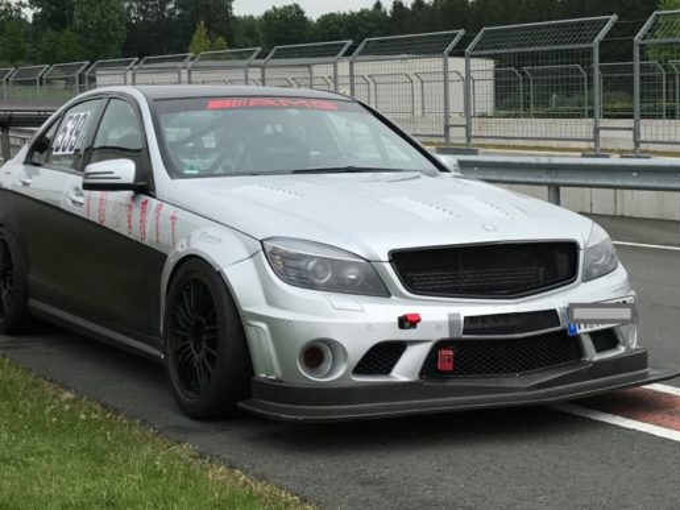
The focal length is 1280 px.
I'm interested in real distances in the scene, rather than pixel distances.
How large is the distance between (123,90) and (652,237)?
726 centimetres

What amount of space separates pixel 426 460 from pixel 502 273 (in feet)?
2.74

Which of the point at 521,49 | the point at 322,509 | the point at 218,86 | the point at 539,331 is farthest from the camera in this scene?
the point at 521,49

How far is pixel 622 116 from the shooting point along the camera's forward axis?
16.5 metres

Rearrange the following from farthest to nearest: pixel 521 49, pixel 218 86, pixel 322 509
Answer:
1. pixel 521 49
2. pixel 218 86
3. pixel 322 509

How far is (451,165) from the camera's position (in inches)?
276

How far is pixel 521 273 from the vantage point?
17.3ft

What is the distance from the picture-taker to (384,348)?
5039 mm

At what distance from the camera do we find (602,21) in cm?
1668

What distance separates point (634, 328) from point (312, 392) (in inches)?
59.7

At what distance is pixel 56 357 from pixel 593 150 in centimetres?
1055

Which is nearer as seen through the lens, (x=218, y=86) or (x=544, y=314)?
(x=544, y=314)

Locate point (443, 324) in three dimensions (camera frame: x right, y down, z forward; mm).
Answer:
(404, 273, 5016)

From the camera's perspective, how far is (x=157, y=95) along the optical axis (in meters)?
6.80

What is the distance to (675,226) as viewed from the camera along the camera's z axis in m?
13.9

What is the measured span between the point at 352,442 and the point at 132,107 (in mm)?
2453

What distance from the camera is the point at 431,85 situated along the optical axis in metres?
19.0

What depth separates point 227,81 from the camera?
23.9 m

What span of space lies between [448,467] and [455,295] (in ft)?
2.28

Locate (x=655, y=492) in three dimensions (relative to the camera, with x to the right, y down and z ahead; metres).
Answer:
(1.10, 0.83, 4.51)

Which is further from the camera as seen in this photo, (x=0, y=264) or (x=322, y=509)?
(x=0, y=264)

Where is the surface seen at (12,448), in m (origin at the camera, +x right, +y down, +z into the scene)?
(-1.27, 0.75, 4.94)

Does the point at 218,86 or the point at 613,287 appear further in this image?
the point at 218,86
